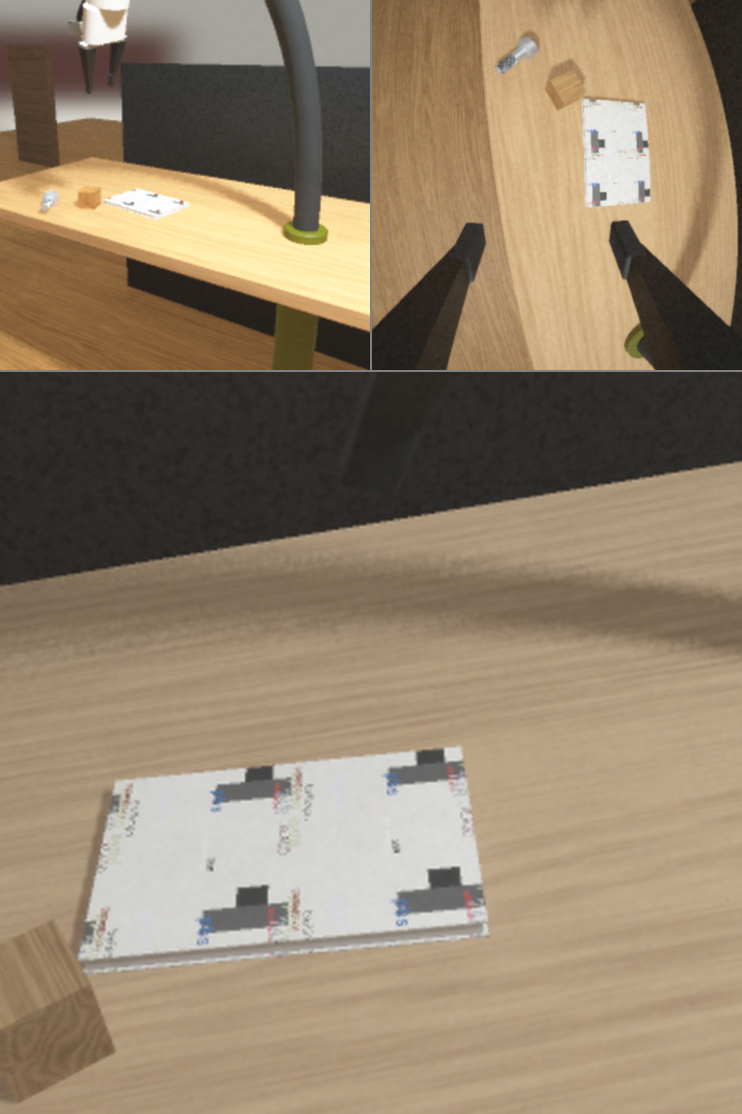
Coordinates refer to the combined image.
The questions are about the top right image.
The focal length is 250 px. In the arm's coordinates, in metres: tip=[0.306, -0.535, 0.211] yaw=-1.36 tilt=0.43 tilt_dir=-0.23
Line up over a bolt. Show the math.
Bolt: at (516, 56)
Where the gripper would land: (510, 191)
Gap right in the image ≈ 0.006 m
Gap up in the image ≈ 0.211 m
Image right, in the arm's axes = (cos(yaw), sin(yaw)) = (cos(-1.36), sin(-1.36)) = (0.209, -0.978)
Image up, in the arm's axes = (-sin(yaw), cos(yaw)) = (0.978, 0.209)
Move = gap right × image right + gap up × image up = 0.006 × (0.209, -0.978) + 0.211 × (0.978, 0.209) = (0.208, 0.038) m
New position = tip + move = (0.306, -0.535) + (0.208, 0.038) = (0.514, -0.497) m
Length of the move = √(0.208² + 0.038²) = 0.211 m
Lined up to begin with (within 0.02 m)? 0.211 ≥ 0.02, so no
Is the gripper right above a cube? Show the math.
Cube: at (565, 90)
Where the gripper would land: (510, 191)
Gap right in the image ≈ 0.080 m
Gap up in the image ≈ 0.152 m
Image right, in the arm's axes = (cos(yaw), sin(yaw)) = (cos(-1.36), sin(-1.36)) = (0.209, -0.978)
Image up, in the arm's axes = (-sin(yaw), cos(yaw)) = (0.978, 0.209)
Move = gap right × image right + gap up × image up = 0.080 × (0.209, -0.978) + 0.152 × (0.978, 0.209) = (0.165, -0.046) m
New position = tip + move = (0.306, -0.535) + (0.165, -0.046) = (0.471, -0.581) m
Length of the move = √(0.165² + (-0.046)²) = 0.171 m
Lined up (within 0.02 m)? 0.171 ≥ 0.02, so no
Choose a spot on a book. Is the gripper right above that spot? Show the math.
Book: at (615, 152)
Where the gripper would land: (510, 191)
Gap right in the image ≈ 0.175 m
Gap up in the image ≈ 0.061 m
Image right, in the arm's axes = (cos(yaw), sin(yaw)) = (cos(-1.36), sin(-1.36)) = (0.209, -0.978)
Image up, in the arm's axes = (-sin(yaw), cos(yaw)) = (0.978, 0.209)
Move = gap right × image right + gap up × image up = 0.175 × (0.209, -0.978) + 0.061 × (0.978, 0.209) = (0.096, -0.158) m
New position = tip + move = (0.306, -0.535) + (0.096, -0.158) = (0.402, -0.693) m
Length of the move = √(0.096² + (-0.158)²) = 0.185 m
Lined up (within 0.02 m)? 0.185 ≥ 0.02, so no
